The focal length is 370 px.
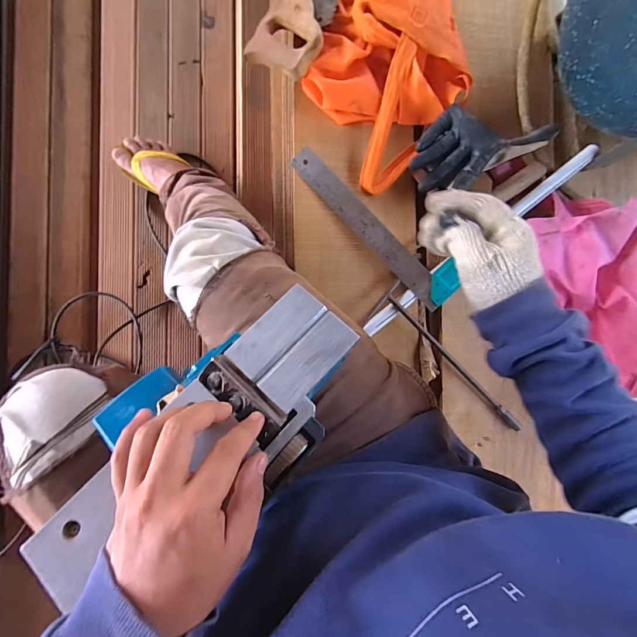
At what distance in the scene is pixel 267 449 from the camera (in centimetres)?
27.9

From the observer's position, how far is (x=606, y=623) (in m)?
0.167

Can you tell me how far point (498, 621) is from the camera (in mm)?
182

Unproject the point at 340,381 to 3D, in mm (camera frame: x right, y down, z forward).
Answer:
(22, 64, 371)

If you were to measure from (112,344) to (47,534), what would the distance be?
541mm

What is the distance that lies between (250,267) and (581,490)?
1.242 feet

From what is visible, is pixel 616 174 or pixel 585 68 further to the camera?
pixel 616 174

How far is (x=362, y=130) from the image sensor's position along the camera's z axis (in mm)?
552

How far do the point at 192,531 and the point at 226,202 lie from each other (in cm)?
42.9

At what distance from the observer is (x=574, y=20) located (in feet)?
1.534

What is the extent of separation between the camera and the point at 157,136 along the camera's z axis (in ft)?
2.611

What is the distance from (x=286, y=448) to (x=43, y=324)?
74.1cm

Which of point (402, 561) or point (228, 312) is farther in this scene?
point (228, 312)

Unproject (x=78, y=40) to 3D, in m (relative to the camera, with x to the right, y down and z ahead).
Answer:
(-0.533, -0.618, 0.810)

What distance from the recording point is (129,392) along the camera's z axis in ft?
1.007

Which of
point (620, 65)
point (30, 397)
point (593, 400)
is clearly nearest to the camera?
point (593, 400)

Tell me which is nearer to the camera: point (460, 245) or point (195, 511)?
point (195, 511)

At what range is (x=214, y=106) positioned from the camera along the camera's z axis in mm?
824

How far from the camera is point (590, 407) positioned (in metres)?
0.308

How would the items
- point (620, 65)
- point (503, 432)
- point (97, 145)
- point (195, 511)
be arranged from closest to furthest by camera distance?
point (195, 511) < point (620, 65) < point (503, 432) < point (97, 145)

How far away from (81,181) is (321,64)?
0.599 meters

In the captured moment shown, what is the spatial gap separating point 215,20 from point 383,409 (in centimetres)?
95.0

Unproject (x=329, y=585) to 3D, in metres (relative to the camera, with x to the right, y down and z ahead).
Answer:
(0.007, 0.165, 0.225)
